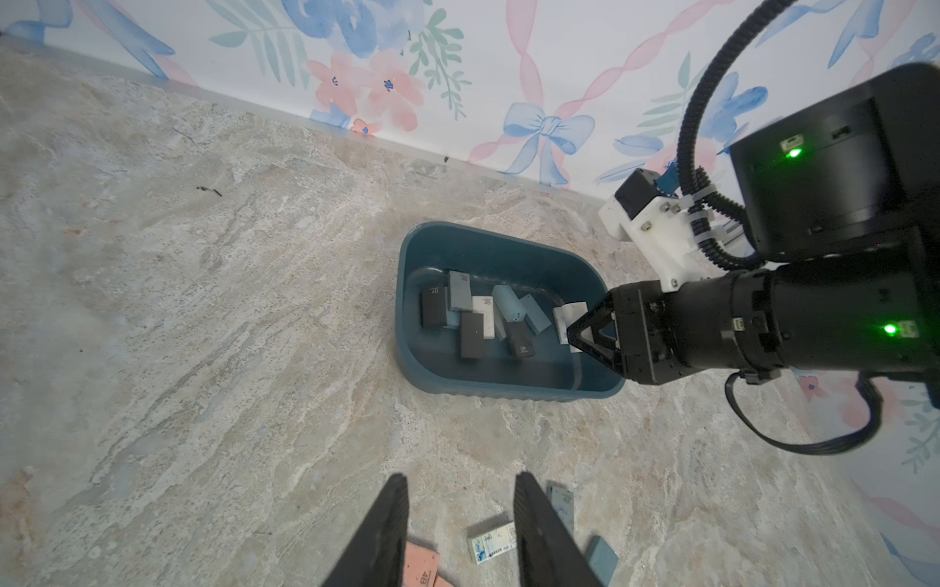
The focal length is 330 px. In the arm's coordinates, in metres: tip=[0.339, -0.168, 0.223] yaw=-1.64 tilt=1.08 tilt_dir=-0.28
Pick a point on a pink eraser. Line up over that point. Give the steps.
Pink eraser: pixel (422, 559)
Going straight down, the gripper lands at: (370, 512)
Offset right in the picture ≈ 0.042 m
Offset up in the picture ≈ -0.029 m
Picture right, in the arm's axes = (cos(yaw), sin(yaw)) = (cos(-1.64), sin(-1.64)) = (-0.069, -0.998)
Picture up, in the arm's axes = (-sin(yaw), cos(yaw)) = (0.998, -0.069)
Move = offset right * picture right + offset up * picture up = 0.042 * (-0.069, -0.998) + (-0.029) * (0.998, -0.069) = (-0.032, -0.040) m
Target = tip + move = (0.339, -0.168) + (-0.032, -0.040) = (0.307, -0.208) m
Distance to move = sqrt((-0.032)^2 + (-0.040)^2) = 0.051 m
Lined up already (within 0.02 m)? 0.051 >= 0.02, so no
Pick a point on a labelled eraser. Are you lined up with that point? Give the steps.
Labelled eraser: pixel (461, 300)
Going straight down, the gripper lands at: (370, 512)
Offset right in the picture ≈ 0.068 m
Offset up in the picture ≈ 0.183 m
Picture right, in the arm's axes = (cos(yaw), sin(yaw)) = (cos(-1.64), sin(-1.64)) = (-0.069, -0.998)
Picture up, in the arm's axes = (-sin(yaw), cos(yaw)) = (0.998, -0.069)
Move = offset right * picture right + offset up * picture up = 0.068 * (-0.069, -0.998) + 0.183 * (0.998, -0.069) = (0.178, -0.080) m
Target = tip + move = (0.339, -0.168) + (0.178, -0.080) = (0.517, -0.248) m
Distance to move = sqrt(0.178^2 + (-0.080)^2) = 0.195 m
Lined up (within 0.02 m)? 0.195 >= 0.02, so no
